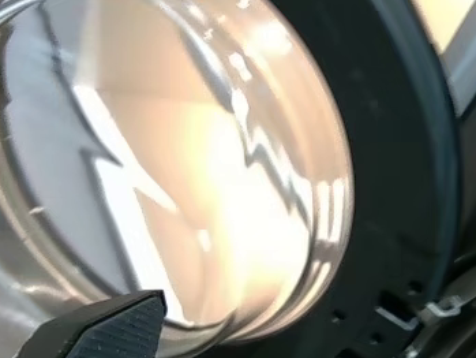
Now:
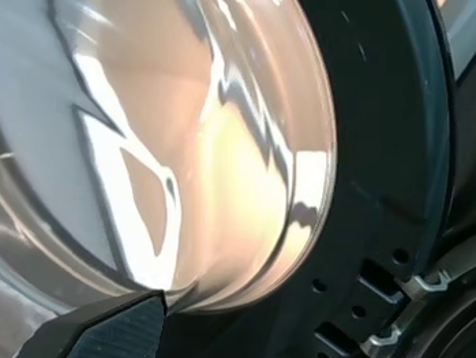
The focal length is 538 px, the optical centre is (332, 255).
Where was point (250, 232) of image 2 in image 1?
[275, 270]
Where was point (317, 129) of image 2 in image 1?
[334, 174]
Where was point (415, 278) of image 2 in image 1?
[429, 305]
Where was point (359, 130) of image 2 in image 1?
[373, 174]
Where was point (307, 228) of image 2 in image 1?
[327, 264]
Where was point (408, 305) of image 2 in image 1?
[423, 329]
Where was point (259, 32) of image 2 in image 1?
[279, 90]
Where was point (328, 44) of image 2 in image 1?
[342, 98]
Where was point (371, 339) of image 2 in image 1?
out of view
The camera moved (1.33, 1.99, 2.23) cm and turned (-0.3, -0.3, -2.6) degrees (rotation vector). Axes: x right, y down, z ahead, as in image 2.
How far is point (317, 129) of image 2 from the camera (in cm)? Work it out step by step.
In image 1: (334, 174)
Lens distortion: small
Corrected for the turn = (334, 174) rotated by (0.3, 0.3, 2.6) degrees = (341, 171)
Shift in y = 171 - 129 = 42 px
Pixels from centre = 171 - 255 = -84 px
Depth = (focal length · move down - pixels from centre · move ahead) / shift = (538 · 1.99 - (-84) · 2.23) / 42 = (1070.62 - (-187.32)) / 42 = 1257.94 / 42 = 30.0 cm
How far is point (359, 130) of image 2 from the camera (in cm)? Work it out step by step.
In image 1: (373, 174)
Lens distortion: small
Corrected for the turn = (373, 174) rotated by (0.3, 0.3, 2.6) degrees = (380, 173)
Shift in y = 173 - 130 = 43 px
Pixels from centre = 173 - 255 = -82 px
Depth = (focal length · move down - pixels from centre · move ahead) / shift = (538 · 1.99 - (-82) · 2.23) / 43 = (1070.62 - (-182.86)) / 43 = 1253.48 / 43 = 29.2 cm
